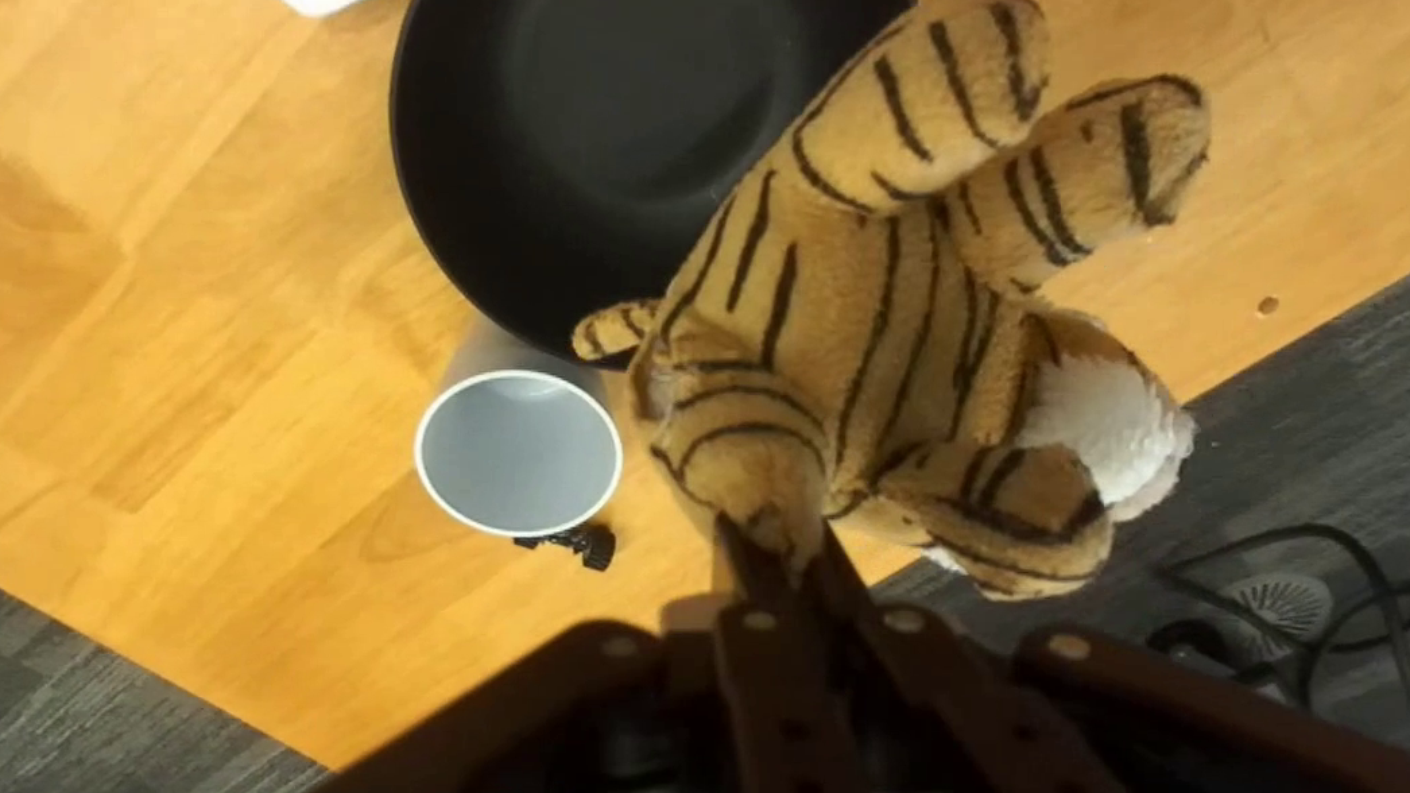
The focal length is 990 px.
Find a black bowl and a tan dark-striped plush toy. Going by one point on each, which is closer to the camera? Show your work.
Black bowl: pixel (595, 97), depth ~ 37.0 cm
Tan dark-striped plush toy: pixel (876, 394), depth ~ 16.6 cm
Compare the depths: 16.6 < 37.0
Answer: tan dark-striped plush toy
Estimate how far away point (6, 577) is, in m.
0.535
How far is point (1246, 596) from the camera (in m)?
1.632
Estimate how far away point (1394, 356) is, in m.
1.345
